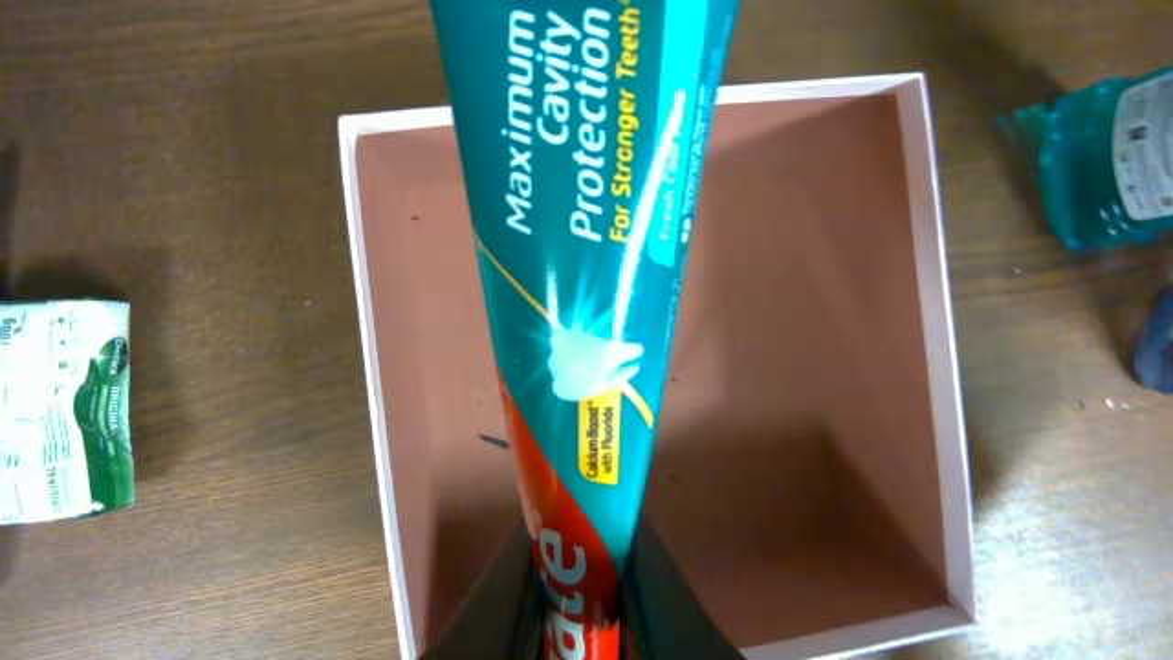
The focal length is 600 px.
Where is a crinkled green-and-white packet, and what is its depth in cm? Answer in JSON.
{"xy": [66, 464], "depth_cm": 22.5}
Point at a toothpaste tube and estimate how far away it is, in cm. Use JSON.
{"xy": [583, 76], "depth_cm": 5.4}
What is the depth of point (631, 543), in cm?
7.6
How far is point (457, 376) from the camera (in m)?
0.27
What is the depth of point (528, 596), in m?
0.07
